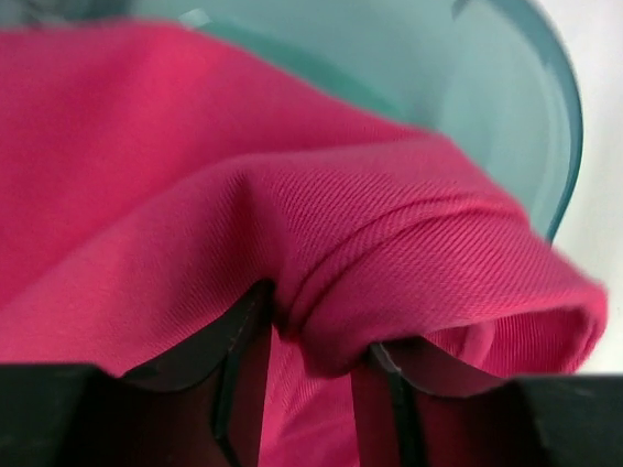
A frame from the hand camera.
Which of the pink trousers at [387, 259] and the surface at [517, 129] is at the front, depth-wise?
the pink trousers at [387, 259]
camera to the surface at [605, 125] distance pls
26.5 cm
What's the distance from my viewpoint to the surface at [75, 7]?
22.6 cm
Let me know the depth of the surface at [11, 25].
21.2 cm
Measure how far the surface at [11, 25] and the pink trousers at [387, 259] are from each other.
22.8 cm
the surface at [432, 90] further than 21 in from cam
no
